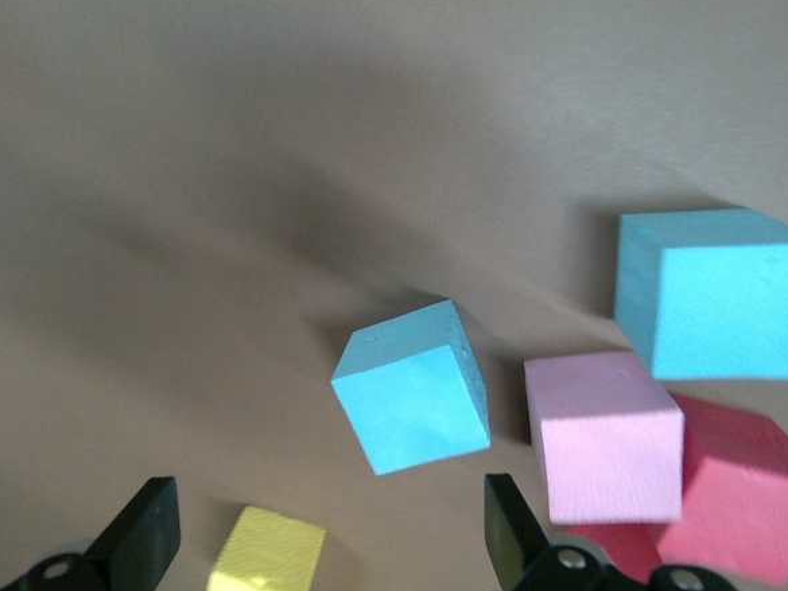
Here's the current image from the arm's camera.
Operator: Setting something down next to the yellow cube at x=263, y=571 but not between the yellow cube at x=263, y=571 and the cyan block at x=706, y=277, which side of the yellow cube at x=263, y=571 should it go, right or left?
Robot: Left.
Operator: Turn the photo upside down with a half-turn. Is the yellow cube at x=263, y=571 then to the right or left of the cyan block at x=706, y=277?
Robot: Right.
Operator: Scanning the camera image from right to left, does the pink block at x=608, y=426 show up earlier than the gripper?
Robot: Yes.
Operator: Reading the photo row by row from the bottom, which of the pink block at x=608, y=426 or the cyan block at x=706, y=277 would you reach first?
Robot: The pink block.
Operator: If paint floods the photo upward from the bottom, does the pink block at x=608, y=426 stay clear of it longer than the cyan block at x=706, y=277?
Robot: No.
